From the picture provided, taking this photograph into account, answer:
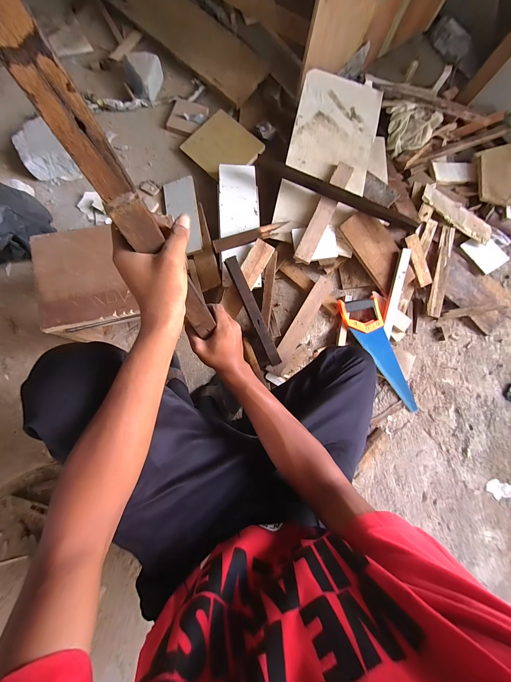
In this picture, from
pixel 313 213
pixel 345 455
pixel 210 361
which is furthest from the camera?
pixel 313 213

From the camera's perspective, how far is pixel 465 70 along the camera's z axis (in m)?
1.01

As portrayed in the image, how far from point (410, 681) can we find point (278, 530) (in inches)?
8.33

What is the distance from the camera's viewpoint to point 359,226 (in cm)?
76.4

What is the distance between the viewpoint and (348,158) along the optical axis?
0.80 m

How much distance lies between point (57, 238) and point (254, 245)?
0.48 metres

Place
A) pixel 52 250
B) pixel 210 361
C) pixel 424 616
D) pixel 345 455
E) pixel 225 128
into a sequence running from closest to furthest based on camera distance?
pixel 424 616
pixel 210 361
pixel 345 455
pixel 52 250
pixel 225 128

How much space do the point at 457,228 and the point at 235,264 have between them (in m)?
0.79

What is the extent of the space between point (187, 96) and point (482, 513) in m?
1.73

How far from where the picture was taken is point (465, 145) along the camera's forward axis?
0.91m

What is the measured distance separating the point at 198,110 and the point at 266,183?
0.41 metres

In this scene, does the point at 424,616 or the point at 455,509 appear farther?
the point at 455,509

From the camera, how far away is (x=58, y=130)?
188 mm

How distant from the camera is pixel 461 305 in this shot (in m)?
0.86

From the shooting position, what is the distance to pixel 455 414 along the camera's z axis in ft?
2.79

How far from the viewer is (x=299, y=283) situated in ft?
2.66

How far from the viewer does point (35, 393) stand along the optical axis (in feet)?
0.98

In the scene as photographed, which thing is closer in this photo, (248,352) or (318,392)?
(318,392)

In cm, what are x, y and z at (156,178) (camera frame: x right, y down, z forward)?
(-33.4, -54.9, 84.5)

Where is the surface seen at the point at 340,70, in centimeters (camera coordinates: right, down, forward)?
(31.5, -99.7, 91.8)

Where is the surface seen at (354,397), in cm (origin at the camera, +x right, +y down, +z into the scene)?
(21.3, 12.2, 53.7)

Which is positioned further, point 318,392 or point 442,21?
point 442,21

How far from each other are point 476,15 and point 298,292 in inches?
49.15
